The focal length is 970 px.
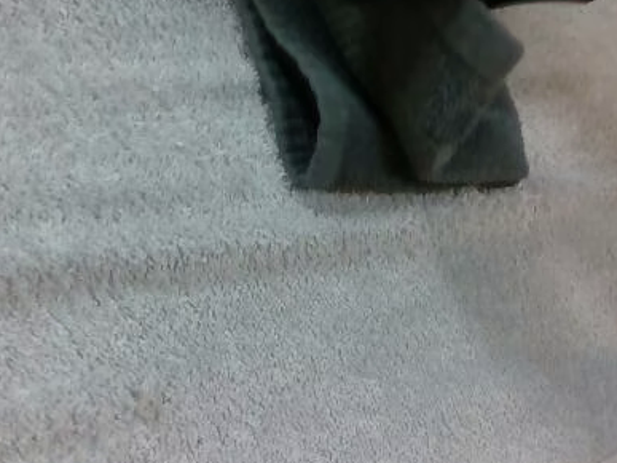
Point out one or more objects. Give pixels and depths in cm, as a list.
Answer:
- folded towel (389,107): 40.5 cm

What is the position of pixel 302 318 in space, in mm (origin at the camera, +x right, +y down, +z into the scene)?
(-2, 33, 368)

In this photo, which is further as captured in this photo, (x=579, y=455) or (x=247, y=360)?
(x=579, y=455)

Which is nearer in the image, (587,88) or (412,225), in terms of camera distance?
(412,225)

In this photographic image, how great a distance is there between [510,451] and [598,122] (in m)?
0.212

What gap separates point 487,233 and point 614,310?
0.091 m

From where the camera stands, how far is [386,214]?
1.356 ft

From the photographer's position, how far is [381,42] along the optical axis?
393 mm

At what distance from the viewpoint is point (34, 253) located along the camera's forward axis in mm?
315

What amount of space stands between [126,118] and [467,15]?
13.2 cm

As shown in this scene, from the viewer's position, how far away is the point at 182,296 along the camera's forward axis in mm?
341

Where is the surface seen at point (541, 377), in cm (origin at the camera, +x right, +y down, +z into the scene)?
(10.6, 6.7, 43.7)

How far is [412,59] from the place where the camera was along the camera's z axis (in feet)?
1.277

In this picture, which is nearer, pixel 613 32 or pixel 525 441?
pixel 525 441

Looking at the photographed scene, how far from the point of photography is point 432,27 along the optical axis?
37.8 centimetres

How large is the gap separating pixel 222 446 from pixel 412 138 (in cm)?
15.3

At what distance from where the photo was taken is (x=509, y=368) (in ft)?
1.402

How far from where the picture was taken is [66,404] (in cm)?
30.3
